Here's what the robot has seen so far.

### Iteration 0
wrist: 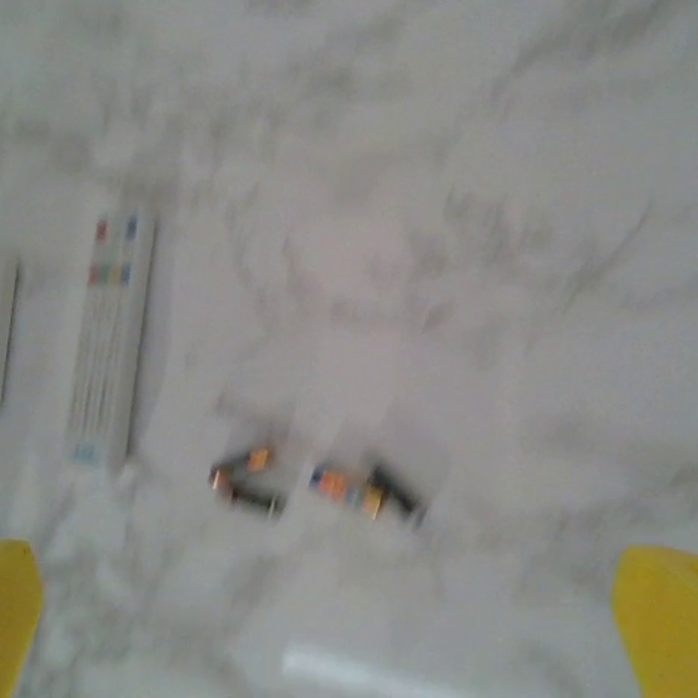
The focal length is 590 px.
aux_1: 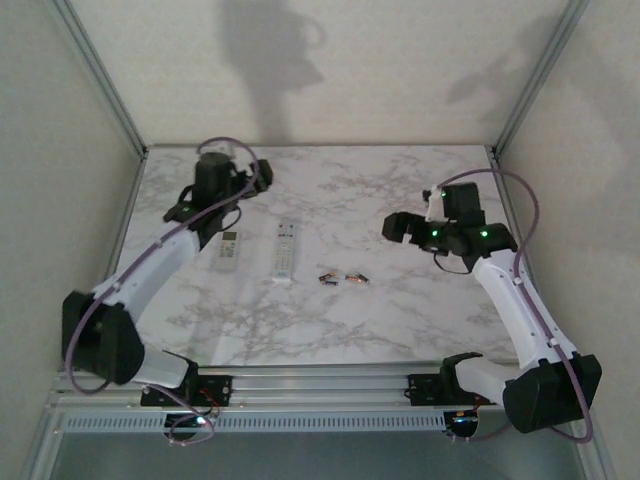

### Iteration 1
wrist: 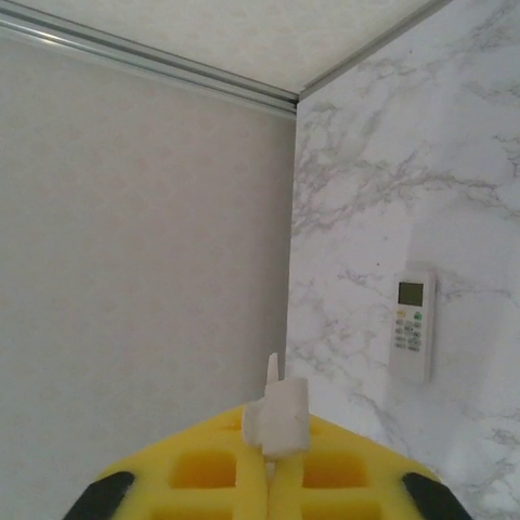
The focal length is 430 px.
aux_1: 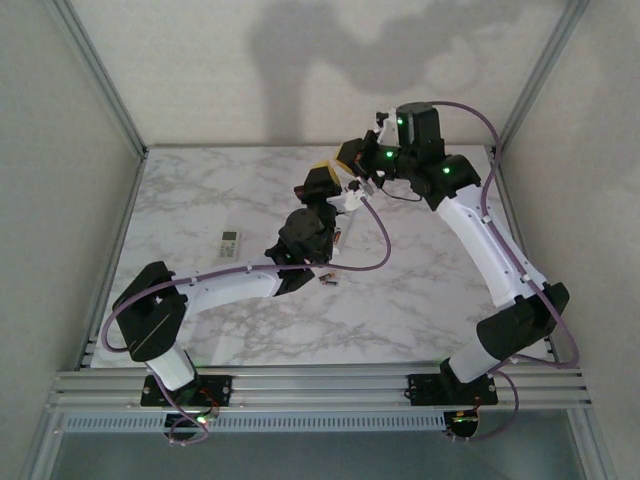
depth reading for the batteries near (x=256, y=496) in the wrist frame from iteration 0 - 33.8 centimetres
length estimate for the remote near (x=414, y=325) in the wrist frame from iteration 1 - 13.1 centimetres
